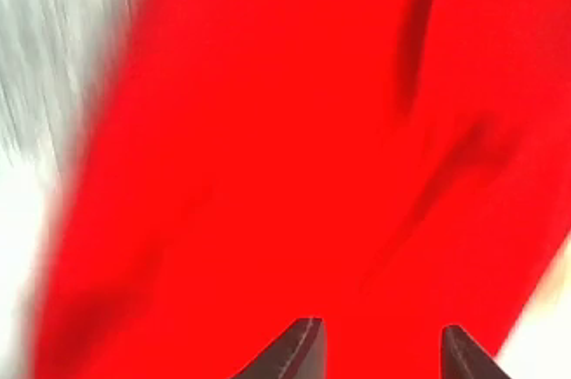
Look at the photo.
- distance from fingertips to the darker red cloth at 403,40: 12cm
